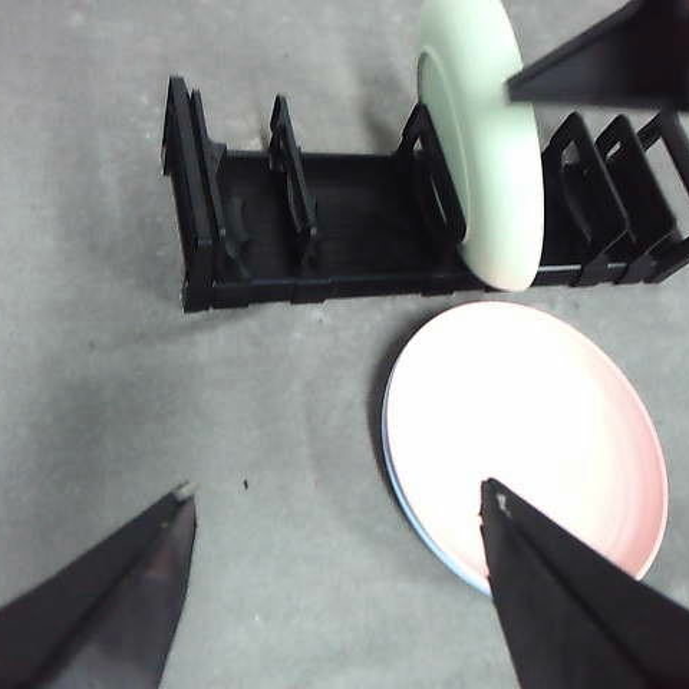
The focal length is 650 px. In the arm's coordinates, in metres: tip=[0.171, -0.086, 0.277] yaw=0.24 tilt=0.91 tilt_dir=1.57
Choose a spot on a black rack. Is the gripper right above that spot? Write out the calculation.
Black rack: at (282, 223)
Going straight down, the gripper lands at: (200, 641)
Gap right in the picture ≈ 0.028 m
Gap up in the picture ≈ 0.267 m
Picture right, in the arm's axes = (cos(yaw), sin(yaw)) = (cos(0.24), sin(0.24)) = (0.971, 0.238)
Picture up, in the arm's axes = (-sin(yaw), cos(yaw)) = (-0.238, 0.971)
Move = gap right × picture right + gap up × picture up = 0.028 × (0.971, 0.238) + 0.267 × (-0.238, 0.971) = (-0.036, 0.266) m
New position = tip + move = (0.171, -0.086) + (-0.036, 0.266) = (0.135, 0.180) m
Distance to move = √((-0.036)² + 0.266²) = 0.268 m
Lined up (within 0.02 m)? 0.268 ≥ 0.02, so no
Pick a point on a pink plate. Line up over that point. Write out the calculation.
Pink plate: at (498, 394)
Going straight down, the gripper lands at: (200, 641)
Gap right in the picture ≈ 0.190 m
Gap up in the picture ≈ 0.161 m
Picture right, in the arm's axes = (cos(yaw), sin(yaw)) = (cos(0.24), sin(0.24)) = (0.971, 0.238)
Picture up, in the arm's axes = (-sin(yaw), cos(yaw)) = (-0.238, 0.971)
Move = gap right × picture right + gap up × picture up = 0.190 × (0.971, 0.238) + 0.161 × (-0.238, 0.971) = (0.146, 0.202) m
New position = tip + move = (0.171, -0.086) + (0.146, 0.202) = (0.317, 0.116) m
Distance to move = √(0.146² + 0.202²) = 0.249 m
Lined up already (within 0.02 m)? 0.249 ≥ 0.02, so no
